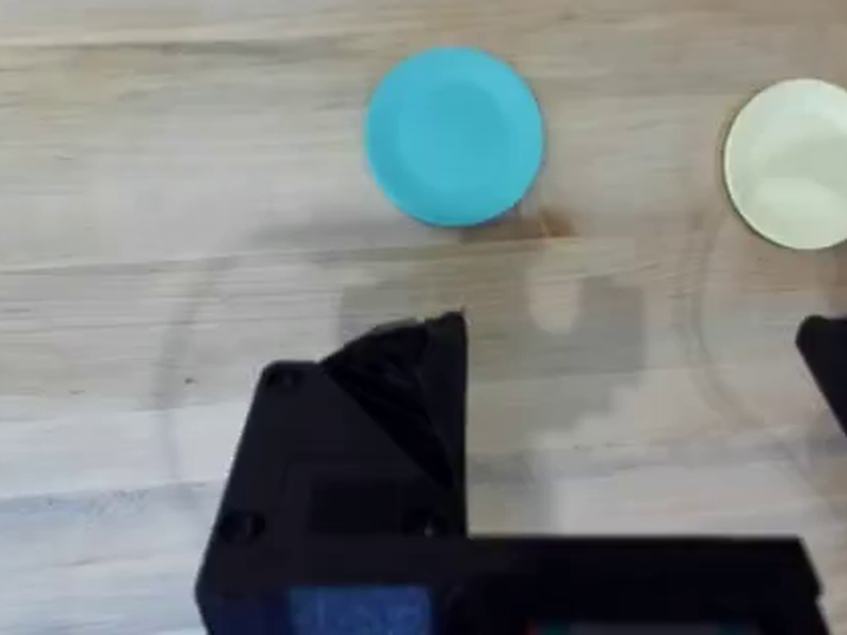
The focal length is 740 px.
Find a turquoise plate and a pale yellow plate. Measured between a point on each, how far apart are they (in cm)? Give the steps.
Turquoise plate: at (455, 136), depth ≈ 47.4 cm
Pale yellow plate: at (805, 162), depth ≈ 50.0 cm
Gap in the image plane ≈ 23.7 cm
Depth gap = 50.0 − 47.4 = 2.6 cm
Total distance = √(gap in the image plane² + depth gap²) = √(23.7² + 2.6²) = 23.8 cm
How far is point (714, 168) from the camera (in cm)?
49.6
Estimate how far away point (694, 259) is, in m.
0.49
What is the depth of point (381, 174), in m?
0.47
